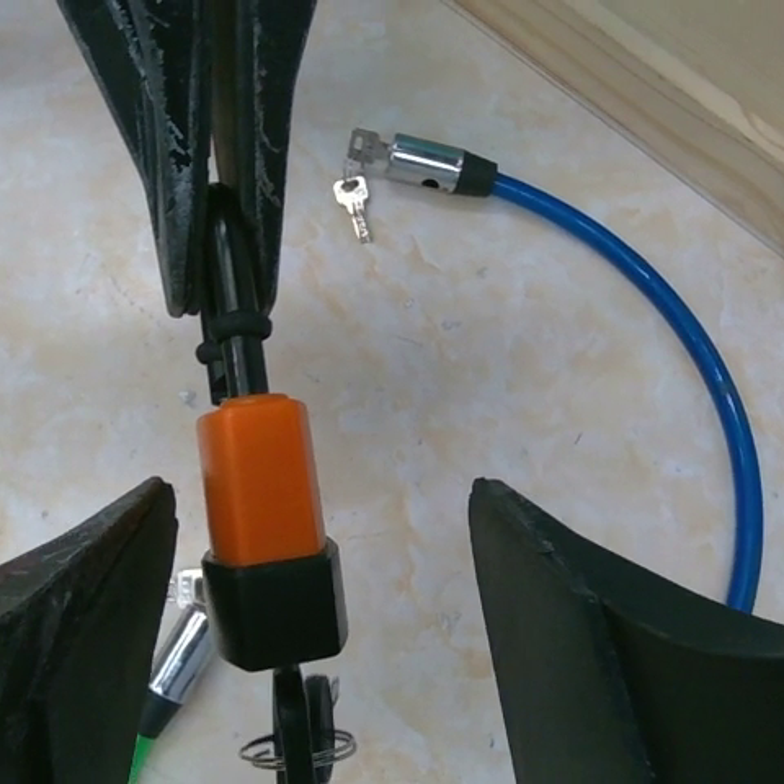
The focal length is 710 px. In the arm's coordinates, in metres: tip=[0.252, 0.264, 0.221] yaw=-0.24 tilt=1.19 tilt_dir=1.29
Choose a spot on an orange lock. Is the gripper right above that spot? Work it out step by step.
Orange lock: at (252, 433)
Where the gripper would land: (289, 569)
Offset right in the image ≈ -0.016 m
Offset up in the image ≈ 0.004 m
Image right, in the arm's axes = (cos(yaw), sin(yaw)) = (cos(-0.24), sin(-0.24)) = (0.971, -0.238)
Image up, in the arm's axes = (-sin(yaw), cos(yaw)) = (0.238, 0.971)
Move = offset right * image right + offset up * image up = -0.016 * (0.971, -0.238) + 0.004 * (0.238, 0.971) = (-0.015, 0.008) m
Goal = tip + move = (0.252, 0.264) + (-0.015, 0.008) = (0.237, 0.272) m
Distance to move = sqrt((-0.015)^2 + 0.008^2) = 0.017 m
Lined up (within 0.02 m)? 0.017 < 0.02, so yes
